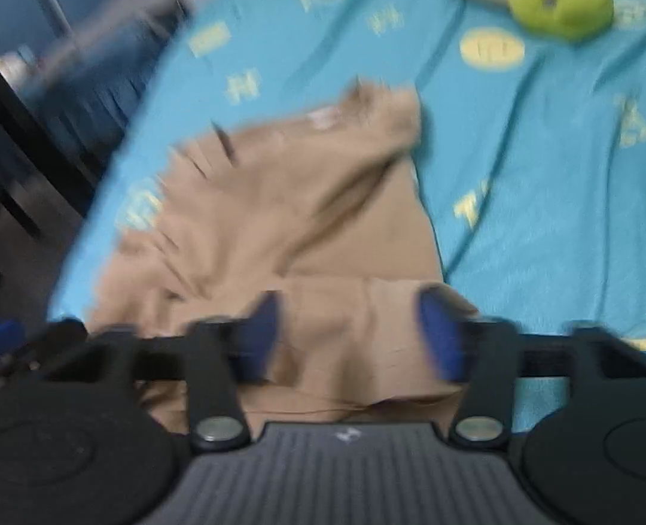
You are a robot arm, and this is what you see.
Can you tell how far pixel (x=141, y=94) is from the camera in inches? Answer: 38.4 inches
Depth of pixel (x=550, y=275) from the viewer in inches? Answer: 9.7 inches
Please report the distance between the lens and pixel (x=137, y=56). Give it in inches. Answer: 35.1 inches
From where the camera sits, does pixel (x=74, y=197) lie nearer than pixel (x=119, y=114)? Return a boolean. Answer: true
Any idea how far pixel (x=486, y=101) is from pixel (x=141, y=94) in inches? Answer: 35.6 inches
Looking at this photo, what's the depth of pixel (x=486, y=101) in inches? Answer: 13.8 inches
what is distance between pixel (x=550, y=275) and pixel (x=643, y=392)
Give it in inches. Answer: 8.2 inches
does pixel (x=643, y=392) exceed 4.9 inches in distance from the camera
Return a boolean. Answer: false
